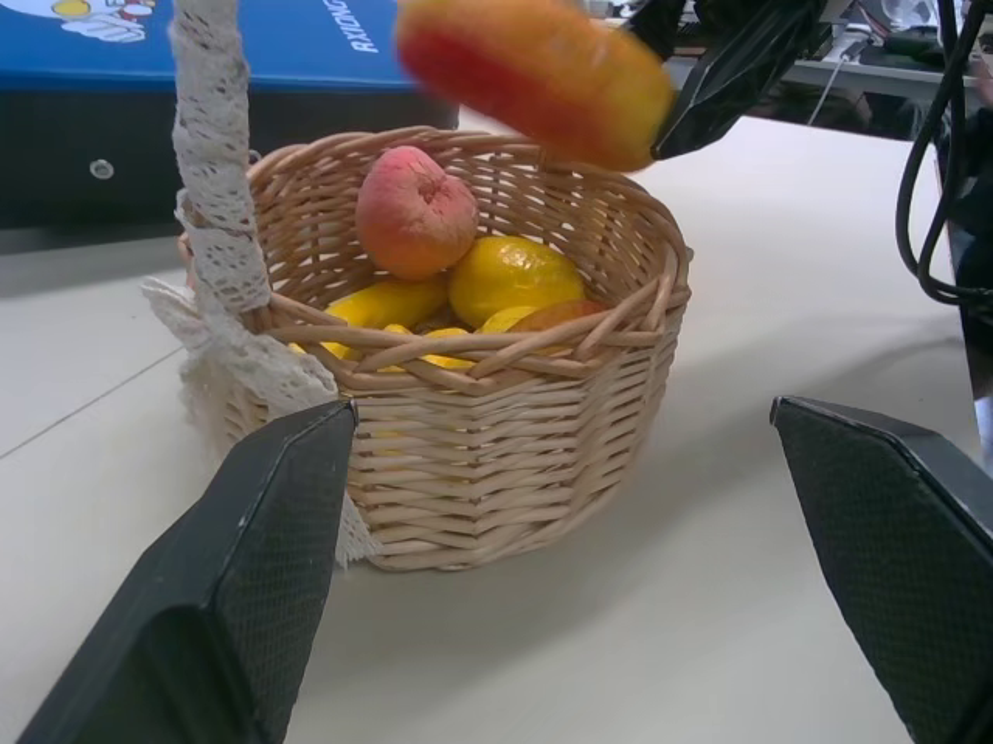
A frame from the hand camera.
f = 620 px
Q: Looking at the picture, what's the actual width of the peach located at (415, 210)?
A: Approximately 5.9 cm
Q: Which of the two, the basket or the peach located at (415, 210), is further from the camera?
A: The peach
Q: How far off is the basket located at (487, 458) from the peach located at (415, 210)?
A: Approximately 15.0 cm
